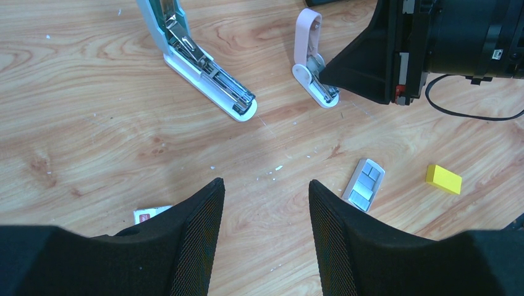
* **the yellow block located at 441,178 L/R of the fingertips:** right
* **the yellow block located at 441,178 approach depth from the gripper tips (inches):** 4.6
